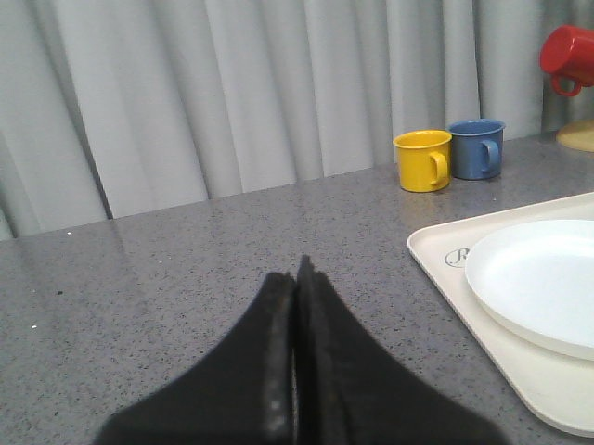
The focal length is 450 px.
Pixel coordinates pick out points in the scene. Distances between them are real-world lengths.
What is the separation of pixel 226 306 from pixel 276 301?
364 mm

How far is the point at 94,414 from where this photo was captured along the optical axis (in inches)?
13.65

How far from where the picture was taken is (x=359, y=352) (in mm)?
80

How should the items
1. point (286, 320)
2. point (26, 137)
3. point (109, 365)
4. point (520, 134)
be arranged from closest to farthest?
point (286, 320)
point (109, 365)
point (26, 137)
point (520, 134)

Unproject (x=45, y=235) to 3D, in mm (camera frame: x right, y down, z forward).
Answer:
(-389, 53, 709)

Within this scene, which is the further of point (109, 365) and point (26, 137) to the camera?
point (26, 137)

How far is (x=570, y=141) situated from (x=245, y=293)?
0.558 m

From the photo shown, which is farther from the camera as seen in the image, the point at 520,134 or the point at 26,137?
the point at 520,134

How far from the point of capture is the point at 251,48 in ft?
2.181

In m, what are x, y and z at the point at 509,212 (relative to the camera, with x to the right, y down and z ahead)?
(0.234, 0.012, 0.509)

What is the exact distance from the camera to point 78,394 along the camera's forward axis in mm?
370

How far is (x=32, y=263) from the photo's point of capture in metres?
0.621

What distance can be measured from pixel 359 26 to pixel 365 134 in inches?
6.50

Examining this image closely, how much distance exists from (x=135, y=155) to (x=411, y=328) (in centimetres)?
49.4

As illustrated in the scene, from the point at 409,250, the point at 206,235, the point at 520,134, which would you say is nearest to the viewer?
the point at 409,250

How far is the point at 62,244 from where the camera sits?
67.0 centimetres

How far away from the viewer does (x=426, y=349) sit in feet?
1.159

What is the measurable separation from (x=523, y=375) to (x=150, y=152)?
57.1 cm

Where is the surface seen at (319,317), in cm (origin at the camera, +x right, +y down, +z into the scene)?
(0.4, 2.4, 9.3)

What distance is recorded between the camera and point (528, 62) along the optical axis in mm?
728

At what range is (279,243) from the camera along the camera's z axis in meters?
0.559

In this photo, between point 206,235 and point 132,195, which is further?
point 132,195

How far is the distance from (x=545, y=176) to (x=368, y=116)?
271 mm
